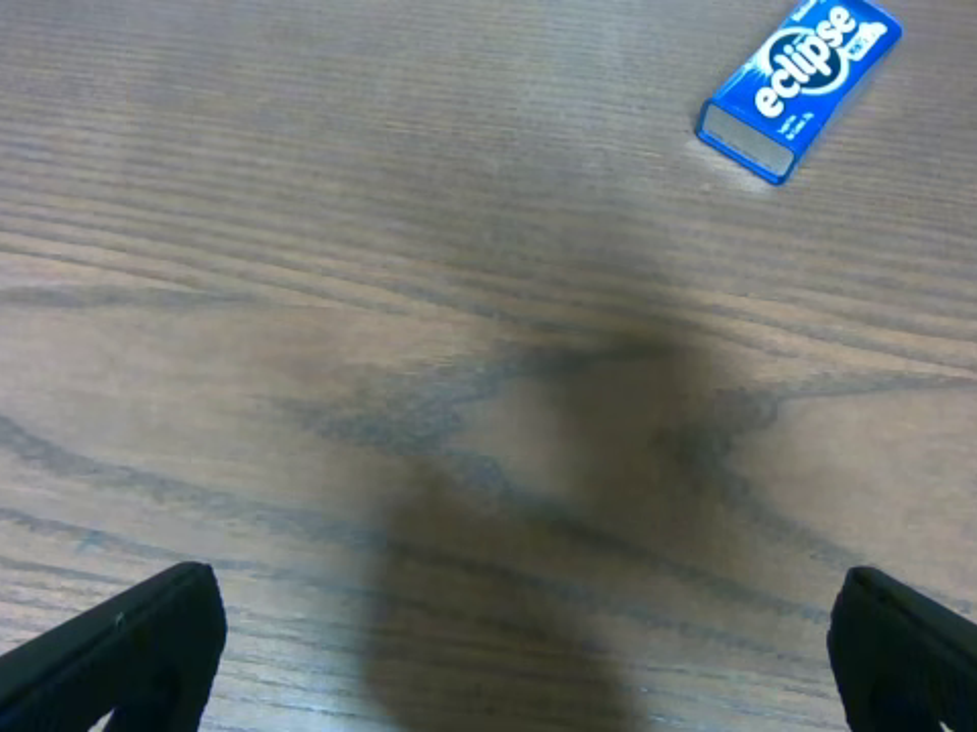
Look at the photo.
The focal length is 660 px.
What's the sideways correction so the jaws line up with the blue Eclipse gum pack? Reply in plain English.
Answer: Roughly 83mm to the right for the blue Eclipse gum pack.
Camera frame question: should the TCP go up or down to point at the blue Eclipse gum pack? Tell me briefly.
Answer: In the picture, up.
